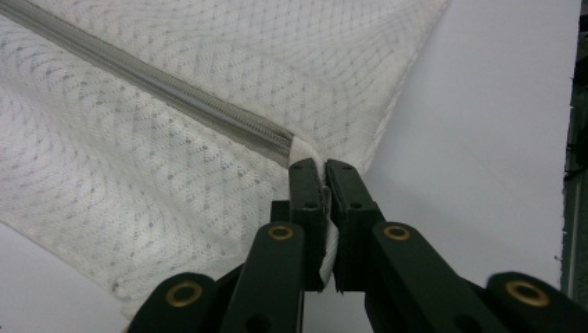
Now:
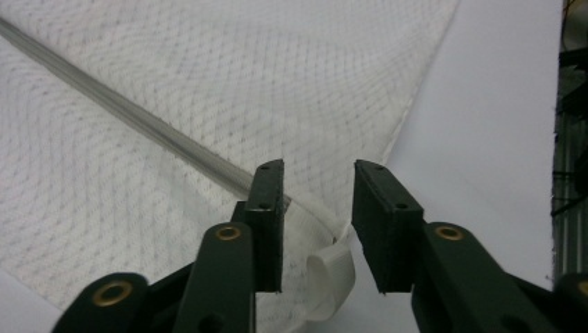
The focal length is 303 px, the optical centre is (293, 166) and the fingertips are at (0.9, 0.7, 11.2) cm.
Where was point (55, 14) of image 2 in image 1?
out of view
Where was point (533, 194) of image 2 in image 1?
[544, 171]
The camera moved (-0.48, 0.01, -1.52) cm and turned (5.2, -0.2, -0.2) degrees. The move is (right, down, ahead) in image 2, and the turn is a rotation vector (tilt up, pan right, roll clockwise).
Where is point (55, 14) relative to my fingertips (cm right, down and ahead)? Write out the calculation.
Same point in image 1: out of view, so can't triangulate
Estimated depth ≈ 18.2 cm
Right of the camera ≈ -14.5 cm
Down from the camera ≈ -9.2 cm
Offset = (right, down, depth) − fingertips = (-14.5, -9.2, 18.2) − (0.9, 0.7, 11.2) = (-15.4, -9.9, 7.0) cm
Would the fingertips close on that exact spot? no
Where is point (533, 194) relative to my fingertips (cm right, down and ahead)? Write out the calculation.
Same point in image 1: (544, 171)
Lens distortion: small
Corrected for the turn = (544, 171) rotated by (-5.2, 0.2, 0.2) degrees = (547, 200)
Parallax in x = 547 − 533 = 14 px
Pixels from centre = 547 − 293 = 254 px
Depth = (focal length × move right − pixels from centre × move ahead) ÷ parallax = (303 × (-0.48) − 254 × (-1.52)) ÷ 14 = (-145.44 − (-386.08)) ÷ 14 = 240.64 ÷ 14 = 17.2 cm
Right of the camera ≈ 13.8 cm
Down from the camera ≈ 1.7 cm
Offset = (right, down, depth) − fingertips = (13.8, 1.7, 17.2) − (0.9, 0.7, 11.2) = (12.9, 1.0, 6.0) cm
Would the fingertips close on that exact spot? no
